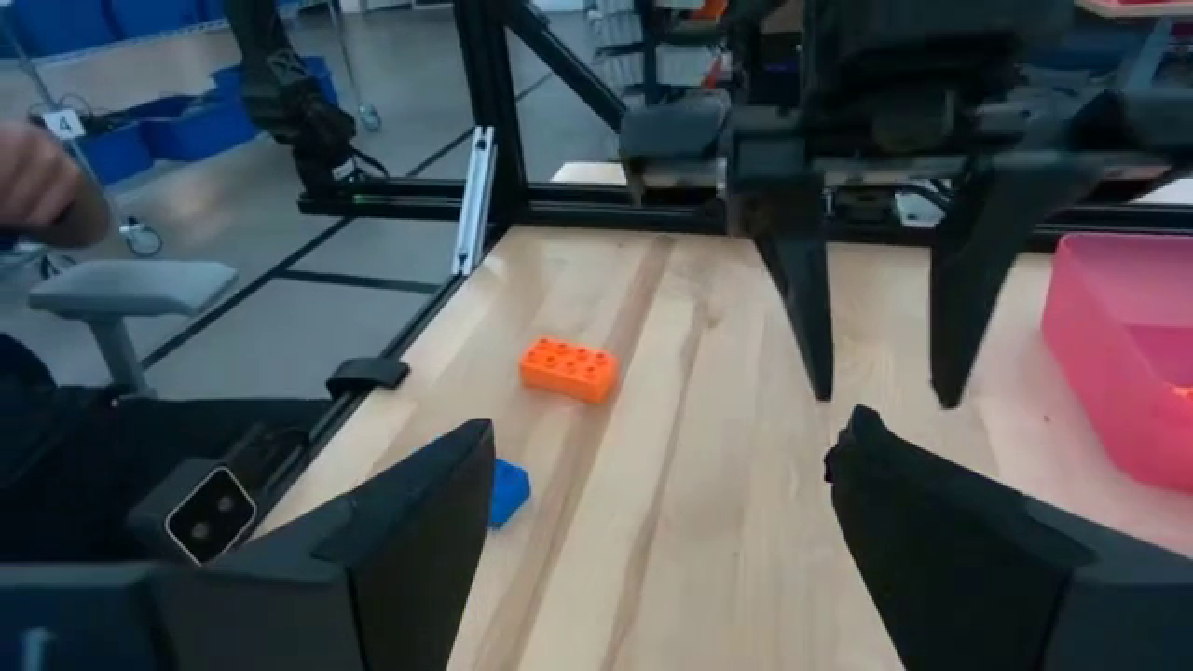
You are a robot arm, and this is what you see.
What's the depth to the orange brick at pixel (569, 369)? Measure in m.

0.410 metres

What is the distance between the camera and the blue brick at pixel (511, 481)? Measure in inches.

13.3 inches

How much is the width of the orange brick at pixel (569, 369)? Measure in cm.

3.5 centimetres

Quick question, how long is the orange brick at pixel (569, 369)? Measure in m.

0.066 metres

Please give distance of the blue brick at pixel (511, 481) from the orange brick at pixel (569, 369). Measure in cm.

9.8 centimetres

